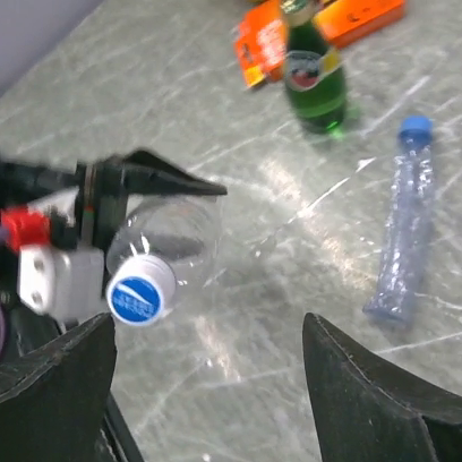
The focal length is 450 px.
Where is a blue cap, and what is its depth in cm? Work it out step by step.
Position in the image: (417, 125)
Opposite edges: (401, 125), (431, 130)
Span in pixels = sqrt((431 - 401)^2 + (130 - 125)^2) = 30 px
Physical span ≈ 3.1 cm
Distance = focal length * physical span / span in pixels = 450 * 3.1 / 30 = 46.5 cm
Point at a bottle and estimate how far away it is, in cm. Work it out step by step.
Position in the image: (314, 76)
Opposite edges: (284, 67), (341, 64)
Span in pixels = sqrt((341 - 284)^2 + (67 - 64)^2) = 57 px
Physical span ≈ 5.9 cm
Distance = focal length * physical span / span in pixels = 450 * 5.9 / 57 = 46.6 cm
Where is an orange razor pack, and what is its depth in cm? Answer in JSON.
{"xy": [344, 22], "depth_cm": 53.8}
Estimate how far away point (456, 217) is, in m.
0.471
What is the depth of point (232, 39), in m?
0.617
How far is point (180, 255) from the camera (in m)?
0.259
